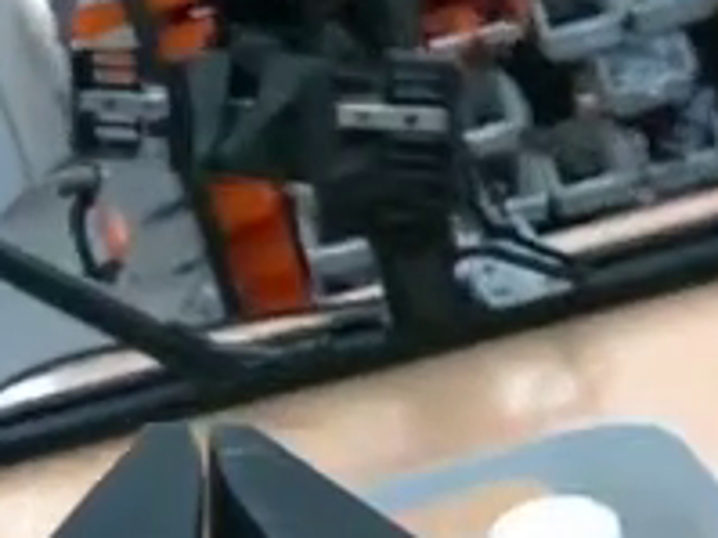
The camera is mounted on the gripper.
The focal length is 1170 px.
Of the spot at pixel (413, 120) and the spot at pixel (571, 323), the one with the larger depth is the spot at pixel (571, 323).
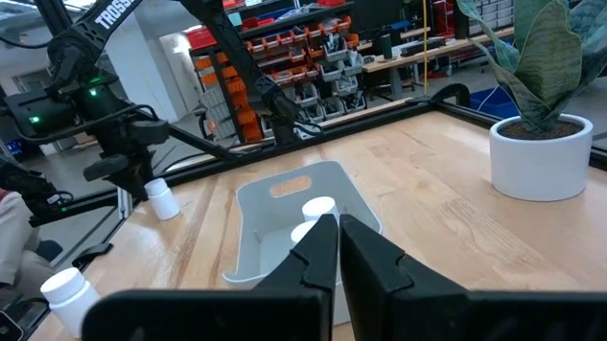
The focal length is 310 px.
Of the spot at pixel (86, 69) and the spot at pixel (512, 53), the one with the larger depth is the spot at pixel (86, 69).
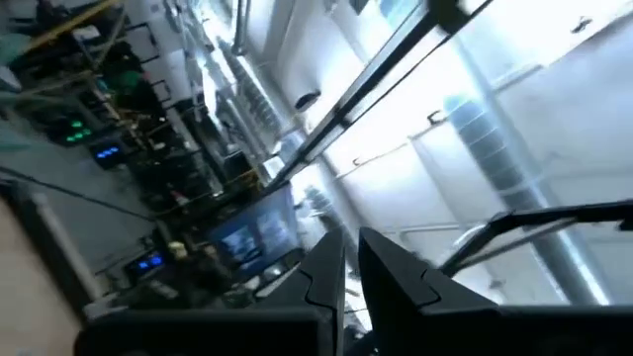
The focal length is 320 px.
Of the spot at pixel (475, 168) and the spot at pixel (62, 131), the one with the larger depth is the spot at pixel (62, 131).
